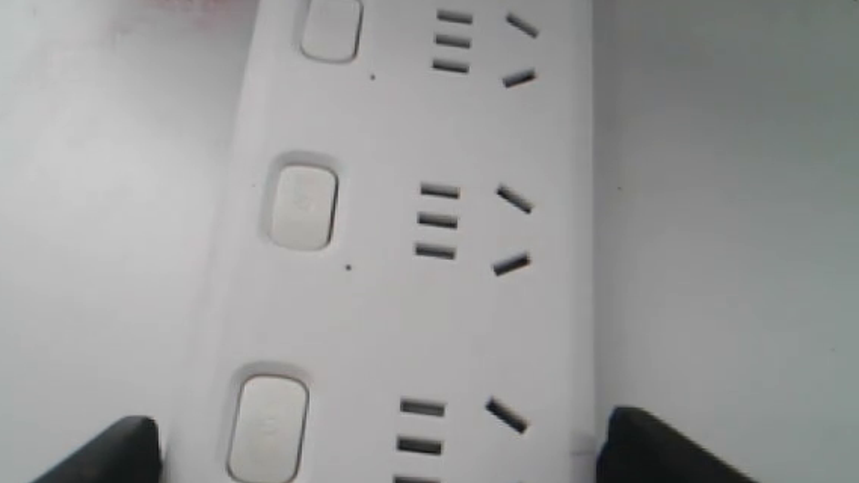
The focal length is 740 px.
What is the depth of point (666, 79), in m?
0.190
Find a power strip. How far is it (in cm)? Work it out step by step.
Location: (391, 317)
Endpoints: (199, 298), (592, 327)
Apparent size = √((592 − 199)² + (327 − 298)²) = 394 px
Physical size ≈ 6.5 cm
Depth = focal length × physical size ÷ apparent size = 740 × 6.5 ÷ 394 = 12.2 cm
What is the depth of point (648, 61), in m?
0.192
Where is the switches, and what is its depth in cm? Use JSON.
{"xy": [302, 203], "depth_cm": 12.5}
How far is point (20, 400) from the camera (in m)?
0.147
